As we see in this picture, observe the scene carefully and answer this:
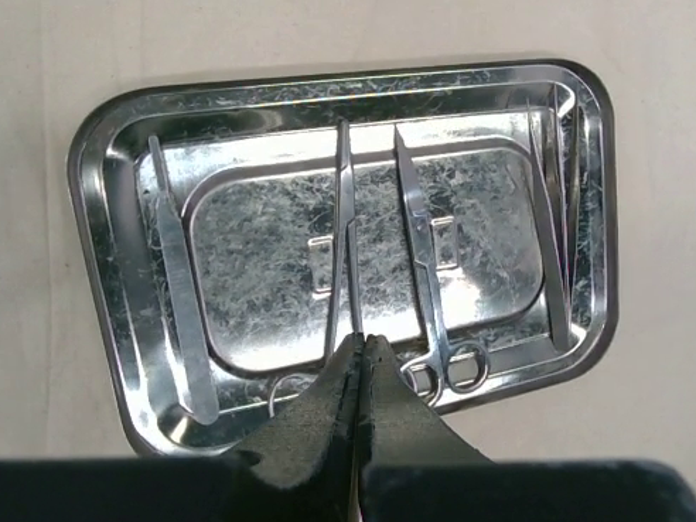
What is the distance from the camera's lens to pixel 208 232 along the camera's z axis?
0.239 meters

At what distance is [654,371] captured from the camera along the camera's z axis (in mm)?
309

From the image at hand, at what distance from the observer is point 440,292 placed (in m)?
0.268

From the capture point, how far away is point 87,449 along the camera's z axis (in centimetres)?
24.3

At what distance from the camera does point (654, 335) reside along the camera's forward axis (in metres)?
0.305

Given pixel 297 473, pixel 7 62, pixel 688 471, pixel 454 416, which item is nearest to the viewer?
pixel 297 473

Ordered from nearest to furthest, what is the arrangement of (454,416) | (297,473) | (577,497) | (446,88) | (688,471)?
1. (577,497)
2. (297,473)
3. (446,88)
4. (454,416)
5. (688,471)

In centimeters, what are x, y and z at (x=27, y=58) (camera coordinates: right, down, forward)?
(-11.9, -7.6, 21.4)

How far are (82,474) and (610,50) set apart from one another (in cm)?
30.4

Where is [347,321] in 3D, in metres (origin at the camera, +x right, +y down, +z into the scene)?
(0.000, 0.028, 0.260)

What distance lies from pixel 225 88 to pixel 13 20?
0.078 metres

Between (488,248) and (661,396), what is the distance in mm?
152

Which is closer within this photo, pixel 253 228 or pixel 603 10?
pixel 253 228

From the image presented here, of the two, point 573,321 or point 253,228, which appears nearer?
point 253,228

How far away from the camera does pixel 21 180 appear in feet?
0.723

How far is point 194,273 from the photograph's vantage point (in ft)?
0.789

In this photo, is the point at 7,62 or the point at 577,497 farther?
the point at 7,62

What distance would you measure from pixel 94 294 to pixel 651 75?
0.289 m

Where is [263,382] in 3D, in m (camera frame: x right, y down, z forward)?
(-0.038, 0.055, 0.256)

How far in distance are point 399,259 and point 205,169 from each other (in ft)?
0.312

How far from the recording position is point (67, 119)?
0.722 ft

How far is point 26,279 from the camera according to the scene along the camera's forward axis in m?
0.226
